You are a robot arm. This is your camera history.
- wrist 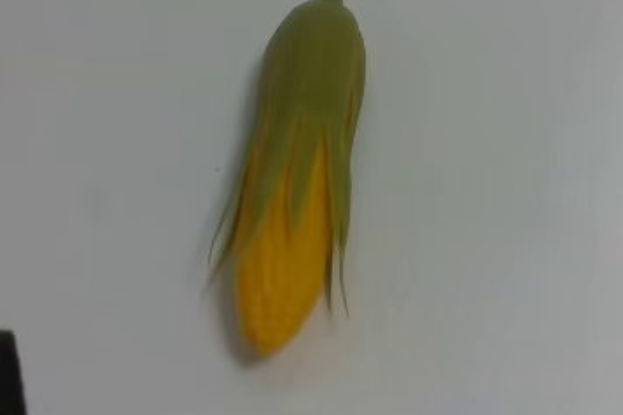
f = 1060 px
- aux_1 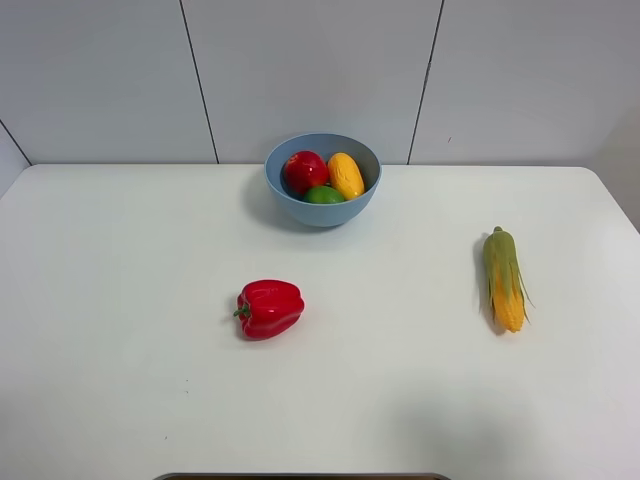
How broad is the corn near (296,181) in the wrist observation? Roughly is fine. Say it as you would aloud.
Five centimetres
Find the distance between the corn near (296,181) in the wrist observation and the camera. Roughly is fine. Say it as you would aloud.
Forty-four centimetres
